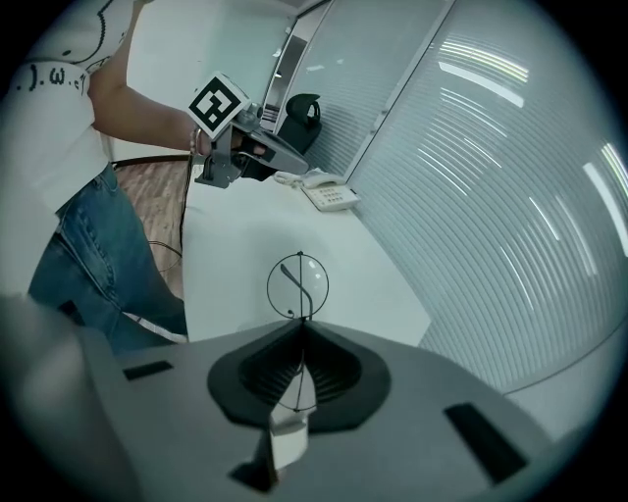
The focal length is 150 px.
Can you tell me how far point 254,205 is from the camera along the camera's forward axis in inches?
15.78

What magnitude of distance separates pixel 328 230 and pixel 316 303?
24.6 centimetres

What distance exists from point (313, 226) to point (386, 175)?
0.363 metres

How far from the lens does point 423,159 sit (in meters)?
0.382

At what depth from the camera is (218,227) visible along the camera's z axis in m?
0.303

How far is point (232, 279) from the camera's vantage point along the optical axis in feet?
0.811

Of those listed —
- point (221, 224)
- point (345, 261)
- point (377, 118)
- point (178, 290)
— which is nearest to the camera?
point (221, 224)

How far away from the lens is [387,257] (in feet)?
1.662

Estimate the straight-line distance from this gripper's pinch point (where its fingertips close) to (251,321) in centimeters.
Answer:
15.8

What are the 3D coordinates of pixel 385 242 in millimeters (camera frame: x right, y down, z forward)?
(291, -27, 553)

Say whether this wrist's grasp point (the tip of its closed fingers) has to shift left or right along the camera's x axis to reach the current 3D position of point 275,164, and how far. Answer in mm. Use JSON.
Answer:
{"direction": "left", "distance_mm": 43}

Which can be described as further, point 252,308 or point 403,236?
point 403,236

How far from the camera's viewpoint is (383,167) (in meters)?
0.507

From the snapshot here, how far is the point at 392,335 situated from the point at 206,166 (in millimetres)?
489

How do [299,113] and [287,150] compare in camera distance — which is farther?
[299,113]

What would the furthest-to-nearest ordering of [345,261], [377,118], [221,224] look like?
[377,118], [345,261], [221,224]

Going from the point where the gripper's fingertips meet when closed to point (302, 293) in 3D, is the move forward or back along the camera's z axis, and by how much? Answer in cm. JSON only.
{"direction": "forward", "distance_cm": 18.4}

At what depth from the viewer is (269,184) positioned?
1.653 feet

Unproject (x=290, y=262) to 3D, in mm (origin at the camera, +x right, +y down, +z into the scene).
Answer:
(-47, 29, 328)

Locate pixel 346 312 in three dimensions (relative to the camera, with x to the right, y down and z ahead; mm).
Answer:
(75, 135, 300)

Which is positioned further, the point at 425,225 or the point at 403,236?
the point at 403,236

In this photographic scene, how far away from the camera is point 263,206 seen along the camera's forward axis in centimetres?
41.4

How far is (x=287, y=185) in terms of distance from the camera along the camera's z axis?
1.801ft

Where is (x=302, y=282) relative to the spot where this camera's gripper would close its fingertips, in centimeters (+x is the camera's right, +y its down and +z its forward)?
(-1.3, 1.7, 20.1)

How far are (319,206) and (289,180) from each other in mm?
169

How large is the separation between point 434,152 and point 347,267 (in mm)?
474

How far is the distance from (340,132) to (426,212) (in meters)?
0.583
